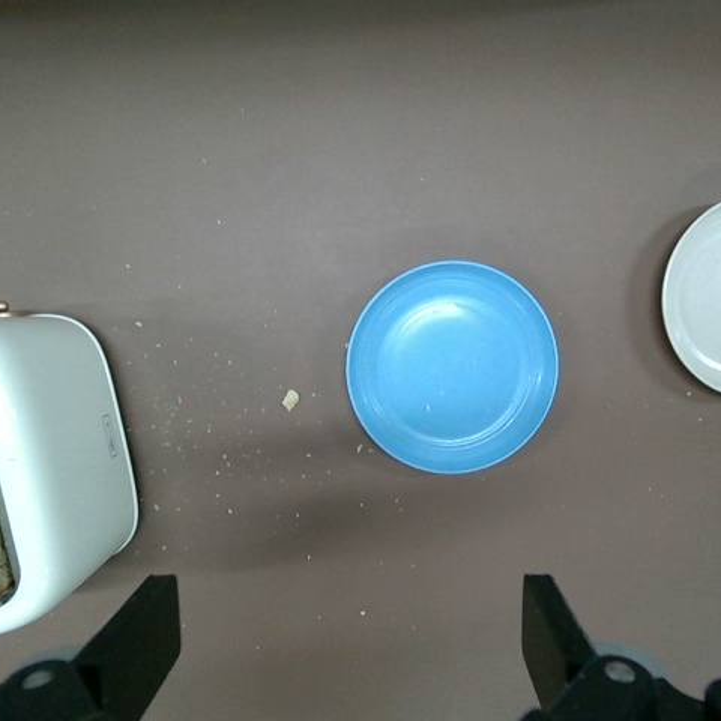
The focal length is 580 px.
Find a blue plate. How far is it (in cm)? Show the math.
Position in the image: (452, 349)
Edge pixels: (346, 367), (558, 367)
Span in pixels = 558 − 346 = 212 px
True span ≈ 19.8 cm
Distance = focal length × true span ÷ span in pixels = 580 × 19.8 ÷ 212 = 54.2 cm
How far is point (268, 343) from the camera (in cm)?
55.0
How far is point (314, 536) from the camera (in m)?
0.568
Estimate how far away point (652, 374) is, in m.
0.573
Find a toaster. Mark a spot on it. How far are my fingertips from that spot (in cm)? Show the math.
Where the fingertips would meet: pixel (352, 587), depth ≈ 16.4 cm
Toaster: pixel (18, 379), depth ≈ 39.6 cm
Forward = object depth − fingertip depth = 39.6 − 16.4 = 23.2 cm
Right of the fingertips ≈ -24.4 cm
Down from the fingertips ≈ -5.4 cm
Distance = √(forward² + right² + down²) = √(23.2² + (-24.4)² + (-5.4)²) = 34.1 cm
